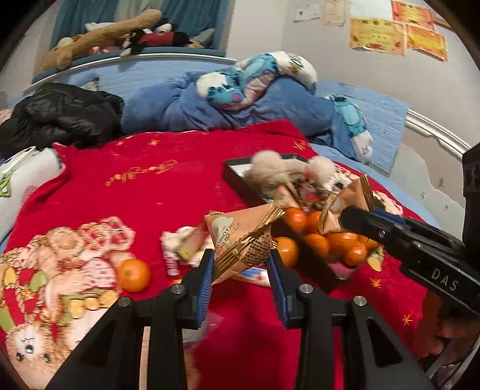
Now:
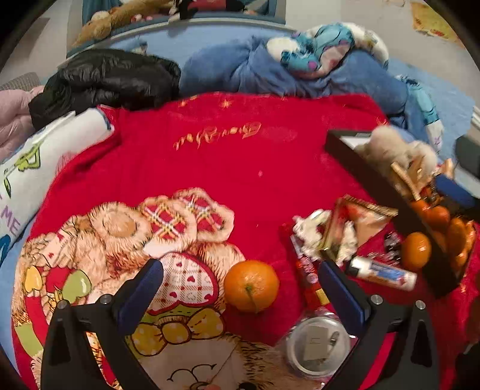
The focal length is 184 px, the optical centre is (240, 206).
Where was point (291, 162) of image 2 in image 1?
[187, 192]
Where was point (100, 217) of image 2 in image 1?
[54, 236]
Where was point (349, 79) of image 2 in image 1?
[271, 107]
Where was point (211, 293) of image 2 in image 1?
[114, 281]
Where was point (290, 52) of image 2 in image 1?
[216, 88]
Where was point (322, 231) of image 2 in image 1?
[183, 240]
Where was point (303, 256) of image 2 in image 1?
[168, 257]
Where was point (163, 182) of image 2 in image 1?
[96, 211]
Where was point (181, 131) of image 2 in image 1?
[116, 168]
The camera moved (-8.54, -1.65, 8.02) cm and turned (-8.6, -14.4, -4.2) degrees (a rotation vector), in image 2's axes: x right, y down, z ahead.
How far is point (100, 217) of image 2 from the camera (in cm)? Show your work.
In image 1: (54, 236)
Lens distortion: too large to triangulate
Estimated depth: about 16.4 cm
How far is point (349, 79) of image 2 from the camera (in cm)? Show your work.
In image 1: (271, 107)
Lens distortion: too large to triangulate
Estimated depth: about 45.7 cm
